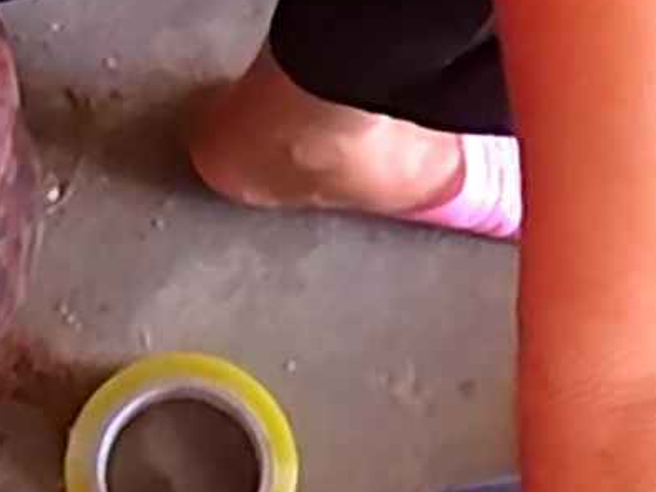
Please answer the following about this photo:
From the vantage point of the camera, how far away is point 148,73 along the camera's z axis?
67.8 cm

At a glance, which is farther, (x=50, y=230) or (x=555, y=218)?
(x=50, y=230)

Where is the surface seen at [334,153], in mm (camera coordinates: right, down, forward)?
(3, -43, 571)

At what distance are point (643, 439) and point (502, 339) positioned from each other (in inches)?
17.06

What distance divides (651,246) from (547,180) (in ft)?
0.077

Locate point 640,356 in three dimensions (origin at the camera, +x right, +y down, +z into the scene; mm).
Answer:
(57, 20, 227)

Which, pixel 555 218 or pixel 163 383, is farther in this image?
pixel 163 383

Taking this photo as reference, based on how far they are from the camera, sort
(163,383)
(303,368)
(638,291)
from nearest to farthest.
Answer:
(638,291), (163,383), (303,368)

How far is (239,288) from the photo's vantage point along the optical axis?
65.6cm

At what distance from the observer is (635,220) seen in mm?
224

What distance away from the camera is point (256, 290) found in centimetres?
65.8

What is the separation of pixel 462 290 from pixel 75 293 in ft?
0.683

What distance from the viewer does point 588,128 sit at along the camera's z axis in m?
0.227

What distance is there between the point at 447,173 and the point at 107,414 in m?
0.208

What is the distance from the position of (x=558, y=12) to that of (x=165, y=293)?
0.442m

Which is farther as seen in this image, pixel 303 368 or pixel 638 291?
pixel 303 368

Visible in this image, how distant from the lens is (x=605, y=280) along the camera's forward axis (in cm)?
22.7

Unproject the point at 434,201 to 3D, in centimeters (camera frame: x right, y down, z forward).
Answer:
(5.3, -2.2, 62.1)

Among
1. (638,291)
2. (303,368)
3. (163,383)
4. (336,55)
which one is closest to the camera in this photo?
(638,291)

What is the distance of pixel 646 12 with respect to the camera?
0.222 meters

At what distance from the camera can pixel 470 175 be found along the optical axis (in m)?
0.623

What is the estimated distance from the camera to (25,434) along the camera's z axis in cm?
62.0
